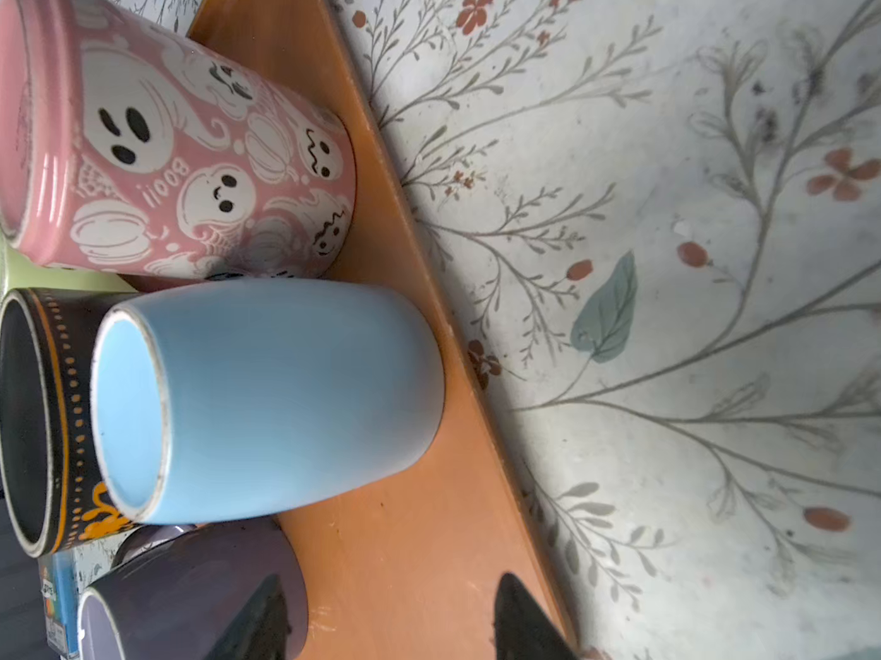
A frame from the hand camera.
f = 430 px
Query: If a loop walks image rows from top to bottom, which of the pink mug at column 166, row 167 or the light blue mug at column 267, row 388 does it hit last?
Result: the light blue mug
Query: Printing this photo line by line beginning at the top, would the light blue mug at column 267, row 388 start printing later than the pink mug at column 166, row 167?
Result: yes
